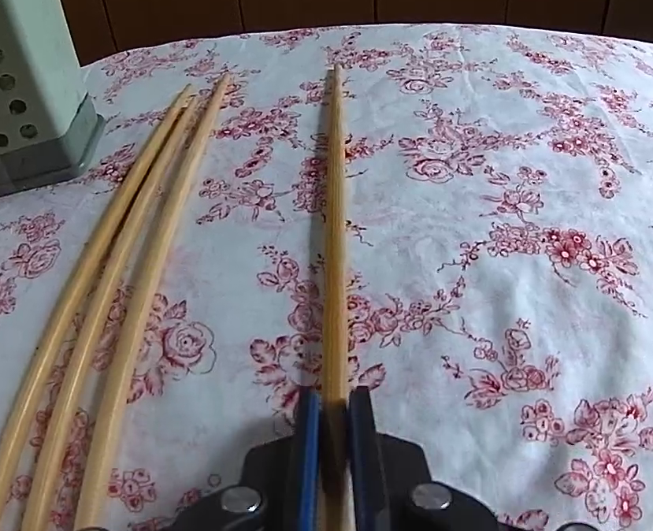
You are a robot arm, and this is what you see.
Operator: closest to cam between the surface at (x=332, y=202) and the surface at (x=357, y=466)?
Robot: The surface at (x=357, y=466).
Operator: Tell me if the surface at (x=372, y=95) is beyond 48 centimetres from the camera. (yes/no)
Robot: No.
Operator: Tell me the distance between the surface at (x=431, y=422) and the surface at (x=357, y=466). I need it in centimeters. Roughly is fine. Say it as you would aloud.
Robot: Four centimetres.
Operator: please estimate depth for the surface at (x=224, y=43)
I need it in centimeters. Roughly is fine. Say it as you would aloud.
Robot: Thirty-one centimetres.
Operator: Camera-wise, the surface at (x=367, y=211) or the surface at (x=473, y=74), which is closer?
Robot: The surface at (x=367, y=211).
